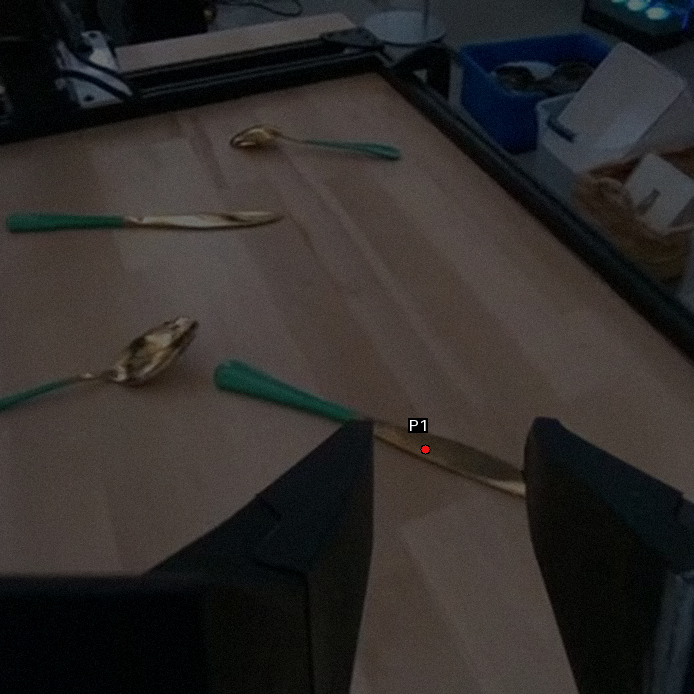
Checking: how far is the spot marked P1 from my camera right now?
14.9 inches
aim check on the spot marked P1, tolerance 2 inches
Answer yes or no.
No
